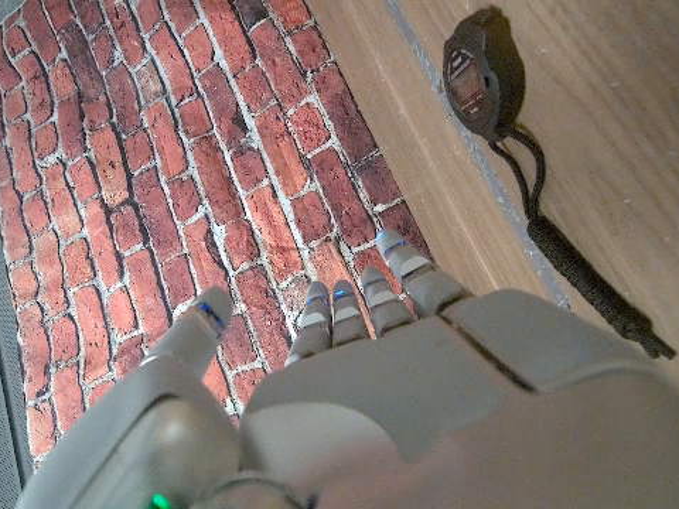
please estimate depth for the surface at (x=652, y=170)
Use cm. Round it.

16 cm

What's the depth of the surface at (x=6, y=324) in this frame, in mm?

1134 mm

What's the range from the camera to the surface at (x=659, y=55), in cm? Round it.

14 cm

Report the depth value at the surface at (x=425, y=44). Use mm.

287 mm

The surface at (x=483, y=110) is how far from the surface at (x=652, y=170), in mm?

91 mm

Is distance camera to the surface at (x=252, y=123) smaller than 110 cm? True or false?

true

